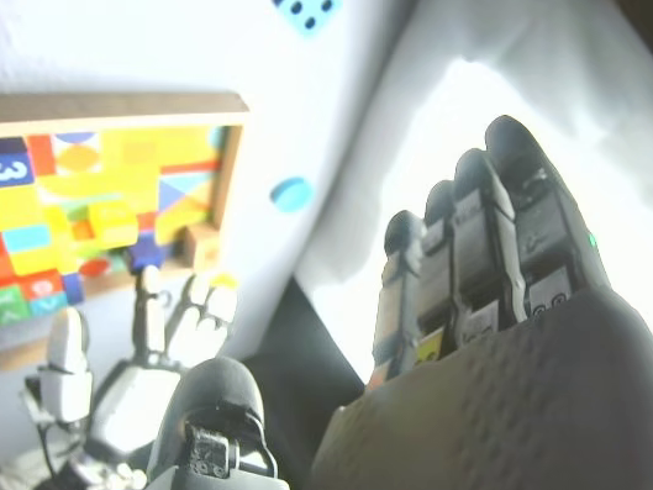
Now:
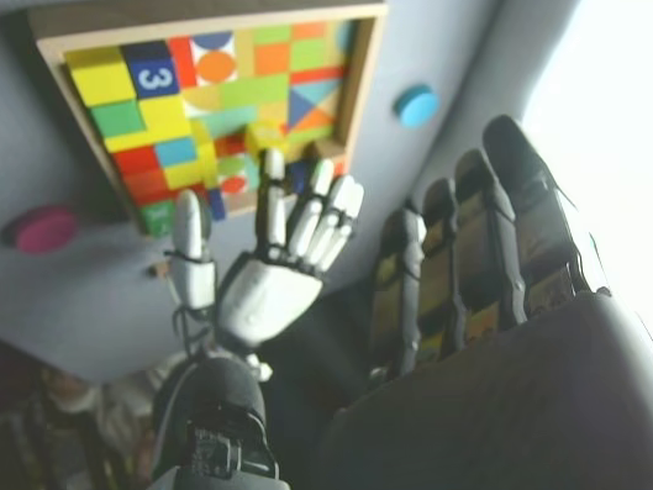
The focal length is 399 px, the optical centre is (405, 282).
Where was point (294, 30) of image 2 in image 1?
[164, 131]
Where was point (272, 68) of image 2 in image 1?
[140, 161]
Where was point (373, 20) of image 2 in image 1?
[242, 126]
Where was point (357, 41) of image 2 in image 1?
[229, 140]
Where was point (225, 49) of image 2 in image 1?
[89, 144]
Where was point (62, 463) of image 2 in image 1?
out of view
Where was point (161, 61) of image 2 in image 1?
[15, 155]
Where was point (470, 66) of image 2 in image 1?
[341, 163]
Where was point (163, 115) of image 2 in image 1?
[14, 203]
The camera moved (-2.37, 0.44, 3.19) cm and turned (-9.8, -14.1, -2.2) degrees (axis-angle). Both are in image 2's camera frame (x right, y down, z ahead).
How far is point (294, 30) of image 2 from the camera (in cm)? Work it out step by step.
Same point in image 1: (164, 131)
Lens distortion: small
Without the rotation = (164, 131) rotated by (9.8, 14.1, 2.2) degrees = (276, 61)
Parallax in y = 61 − 30 = 31 px
Pixels from centre = 61 − 282 = -221 px
Depth = (focal length × move down − pixels from centre × move ahead) ÷ parallax = (399 × 0.44 − (-221) × 3.19) ÷ 31 = (175.56 − (-704.99)) ÷ 31 = 880.55 ÷ 31 = 28.4 cm
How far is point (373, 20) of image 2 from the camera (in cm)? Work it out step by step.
Same point in image 1: (242, 126)
Lens distortion: small
Without the rotation = (242, 126) rotated by (9.8, 14.1, 2.2) degrees = (347, 50)
Parallax in y = 50 − 20 = 30 px
Pixels from centre = 50 − 282 = -232 px
Depth = (focal length × move down − pixels from centre × move ahead) ÷ parallax = (399 × 0.44 − (-232) × 3.19) ÷ 30 = (175.56 − (-740.08)) ÷ 30 = 915.64 ÷ 30 = 30.5 cm
